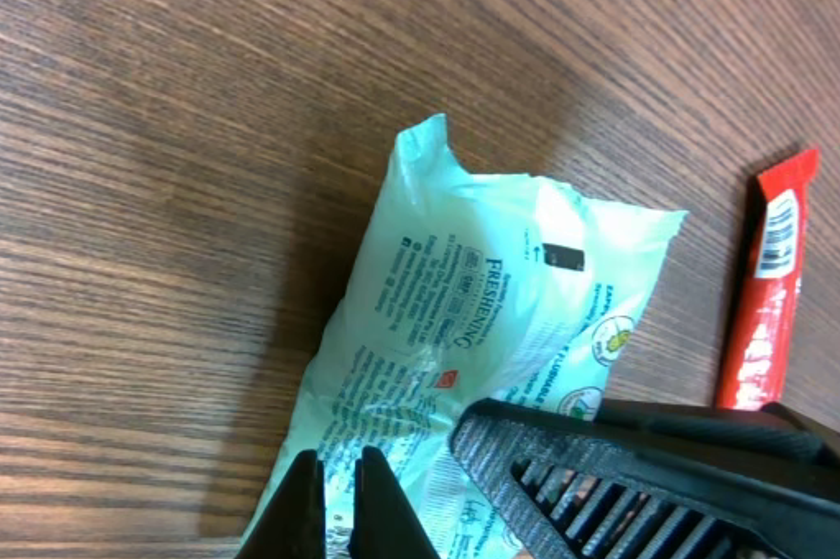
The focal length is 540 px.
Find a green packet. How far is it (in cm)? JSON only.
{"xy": [493, 303], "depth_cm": 11.0}
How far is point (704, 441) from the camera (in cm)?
13.1
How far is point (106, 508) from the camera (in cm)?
12.9
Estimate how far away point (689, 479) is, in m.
0.11
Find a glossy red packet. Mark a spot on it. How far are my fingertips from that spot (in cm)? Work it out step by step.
Where the fingertips would meet: at (336, 477), depth ~ 9.5 cm
Glossy red packet: at (763, 323), depth ~ 21.4 cm
Forward = object depth - fingertip depth = 21.4 - 9.5 = 11.9 cm
Right of the fingertips ~ 17.2 cm
Down from the fingertips ~ -2.0 cm
Total distance = sqrt(forward**2 + right**2 + down**2) = sqrt(11.9**2 + 17.2**2 + (-2.0)**2) = 21.0 cm
